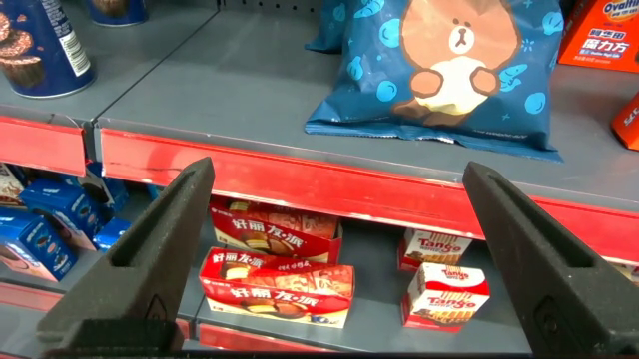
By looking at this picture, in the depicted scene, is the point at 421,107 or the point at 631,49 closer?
the point at 421,107

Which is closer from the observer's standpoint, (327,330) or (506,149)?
(506,149)

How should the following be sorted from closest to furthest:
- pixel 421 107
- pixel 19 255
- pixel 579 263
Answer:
pixel 579 263, pixel 421 107, pixel 19 255

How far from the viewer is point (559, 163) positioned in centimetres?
27.4

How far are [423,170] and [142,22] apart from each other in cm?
41.2

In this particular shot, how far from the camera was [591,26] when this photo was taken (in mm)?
390

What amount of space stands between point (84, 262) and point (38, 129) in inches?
18.21

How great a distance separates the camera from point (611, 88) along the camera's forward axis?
0.38 metres

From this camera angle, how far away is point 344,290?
0.51m

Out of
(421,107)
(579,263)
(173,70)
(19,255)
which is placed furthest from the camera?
(19,255)

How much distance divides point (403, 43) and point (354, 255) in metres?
0.50

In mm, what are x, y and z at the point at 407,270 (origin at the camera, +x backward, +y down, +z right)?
(-659, 185, 182)

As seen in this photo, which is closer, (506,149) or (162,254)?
(162,254)

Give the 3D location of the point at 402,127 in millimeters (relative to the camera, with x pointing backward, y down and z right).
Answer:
(-283, -45, 74)

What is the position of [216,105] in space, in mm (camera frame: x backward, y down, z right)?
(-297, -68, -93)

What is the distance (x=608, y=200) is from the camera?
9.73 inches

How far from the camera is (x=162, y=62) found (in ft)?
1.15

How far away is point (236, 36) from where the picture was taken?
0.41 metres

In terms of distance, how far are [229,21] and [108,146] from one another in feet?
0.88

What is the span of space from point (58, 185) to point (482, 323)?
80.5cm

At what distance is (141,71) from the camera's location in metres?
0.33

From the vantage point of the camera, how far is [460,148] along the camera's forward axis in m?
0.29

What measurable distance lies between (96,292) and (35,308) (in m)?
0.74
